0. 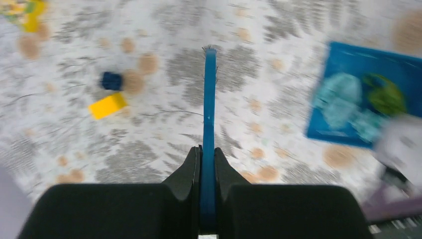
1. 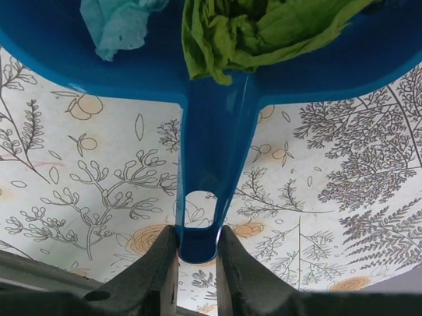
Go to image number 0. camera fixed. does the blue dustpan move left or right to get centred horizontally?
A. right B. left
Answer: B
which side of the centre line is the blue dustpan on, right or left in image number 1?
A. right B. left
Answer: A
